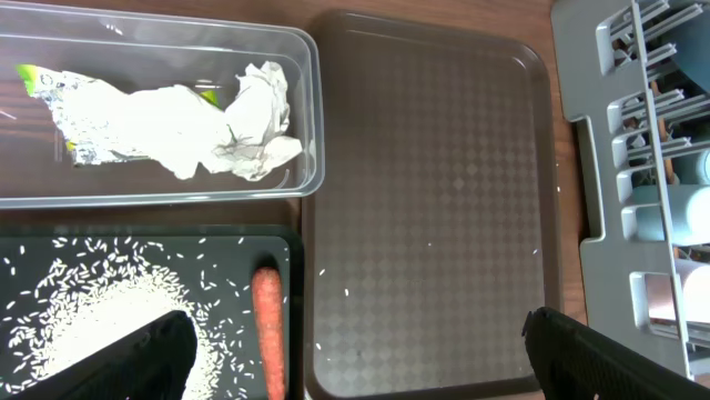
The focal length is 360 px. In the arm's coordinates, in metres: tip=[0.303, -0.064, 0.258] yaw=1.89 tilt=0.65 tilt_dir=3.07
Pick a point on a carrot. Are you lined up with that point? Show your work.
Carrot: at (264, 281)
Where the gripper would land, going straight down: (278, 271)
Error right in the image ≈ -0.014 m
Error up in the image ≈ -0.007 m
Image right, in the arm's axes = (cos(yaw), sin(yaw)) = (cos(1.89), sin(1.89)) = (-0.314, 0.949)
Image up, in the arm's axes = (-sin(yaw), cos(yaw)) = (-0.949, -0.314)
Move = error right · image right + error up · image up = -0.014 · (-0.314, 0.949) + (-0.007) · (-0.949, -0.314) = (0.011, -0.011) m
Target = tip + move = (0.303, -0.064) + (0.011, -0.011) = (0.314, -0.075) m
Distance to move = √(0.011² + (-0.011)²) = 0.016 m
Lined up (within 0.02 m)? 0.016 < 0.02, so yes
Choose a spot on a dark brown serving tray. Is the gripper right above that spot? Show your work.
Dark brown serving tray: at (433, 227)
Where the gripper would land, going straight down: (278, 271)
Error right in the image ≈ 0.166 m
Error up in the image ≈ 0.047 m
Image right, in the arm's axes = (cos(yaw), sin(yaw)) = (cos(1.89), sin(1.89)) = (-0.314, 0.949)
Image up, in the arm's axes = (-sin(yaw), cos(yaw)) = (-0.949, -0.314)
Move = error right · image right + error up · image up = 0.166 · (-0.314, 0.949) + 0.047 · (-0.949, -0.314) = (-0.097, 0.143) m
Target = tip + move = (0.303, -0.064) + (-0.097, 0.143) = (0.206, 0.079) m
Distance to move = √((-0.097)² + 0.143²) = 0.173 m
Lined up (within 0.02 m)? 0.173 ≥ 0.02, so no
